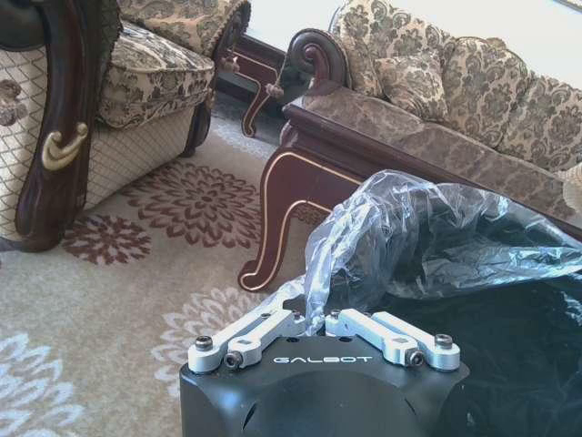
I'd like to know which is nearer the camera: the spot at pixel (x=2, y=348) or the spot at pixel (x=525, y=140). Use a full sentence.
Comparing the spot at pixel (x=2, y=348) and the spot at pixel (x=525, y=140), the smaller distance from the camera belongs to the spot at pixel (x=2, y=348).

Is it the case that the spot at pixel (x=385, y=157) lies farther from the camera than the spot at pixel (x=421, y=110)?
no

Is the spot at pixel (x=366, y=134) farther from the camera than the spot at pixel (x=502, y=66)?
no

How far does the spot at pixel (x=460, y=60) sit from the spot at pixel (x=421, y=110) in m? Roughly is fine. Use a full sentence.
The segment joining the spot at pixel (x=421, y=110) and the spot at pixel (x=460, y=60) has a length of 0.5 m.

